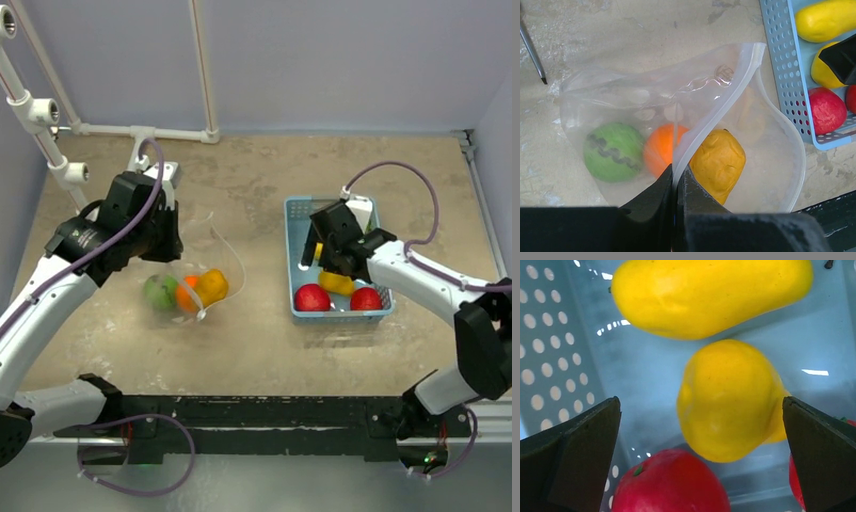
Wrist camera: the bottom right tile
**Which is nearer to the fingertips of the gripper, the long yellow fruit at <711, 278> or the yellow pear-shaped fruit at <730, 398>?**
the yellow pear-shaped fruit

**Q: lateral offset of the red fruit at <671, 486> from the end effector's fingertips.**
18 millimeters to the left

